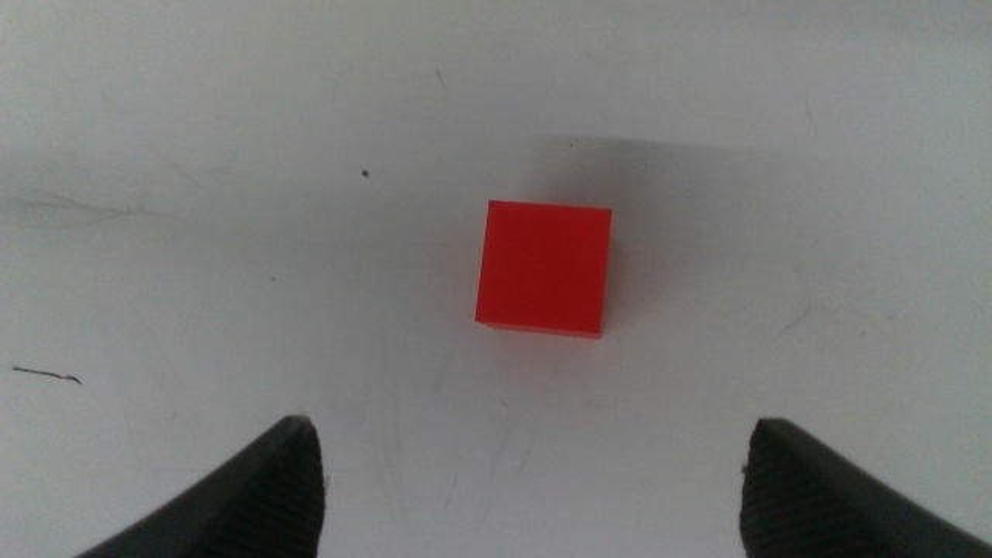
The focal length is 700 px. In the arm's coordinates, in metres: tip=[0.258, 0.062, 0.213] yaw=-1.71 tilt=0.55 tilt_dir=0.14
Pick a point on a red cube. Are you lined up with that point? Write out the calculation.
Red cube: at (546, 250)
Spot straight below the gripper: (587, 426)
Offset right in the image ≈ -0.013 m
Offset up in the image ≈ 0.070 m
Image right, in the arm's axes = (cos(yaw), sin(yaw)) = (cos(-1.71), sin(-1.71)) = (-0.139, -0.990)
Image up, in the arm's axes = (-sin(yaw), cos(yaw)) = (0.990, -0.139)
Move = offset right · image right + offset up · image up = -0.013 · (-0.139, -0.990) + 0.070 · (0.990, -0.139) = (0.071, 0.003) m
Target = tip + move = (0.258, 0.062) + (0.071, 0.003) = (0.329, 0.065) m
Length of the move = √(0.071² + 0.003²) = 0.071 m
Lined up (within 0.02 m)? 0.071 ≥ 0.02, so no
